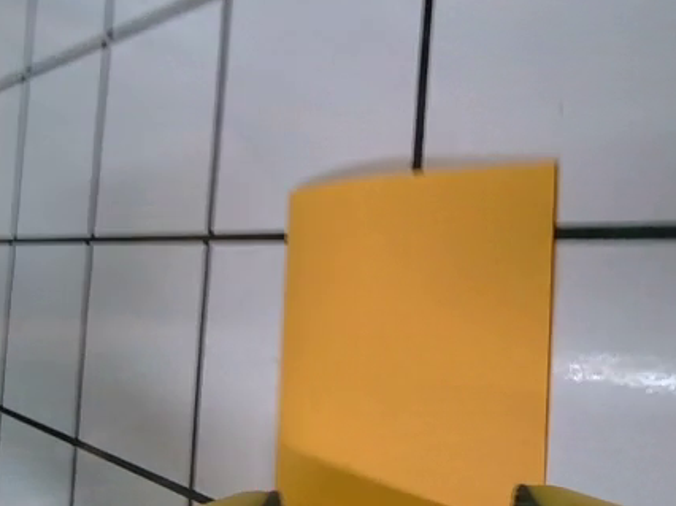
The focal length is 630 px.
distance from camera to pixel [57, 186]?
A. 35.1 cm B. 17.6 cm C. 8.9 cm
A

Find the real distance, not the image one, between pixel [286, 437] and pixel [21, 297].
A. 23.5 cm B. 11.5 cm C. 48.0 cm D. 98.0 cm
A

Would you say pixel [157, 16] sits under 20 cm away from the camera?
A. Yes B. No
B

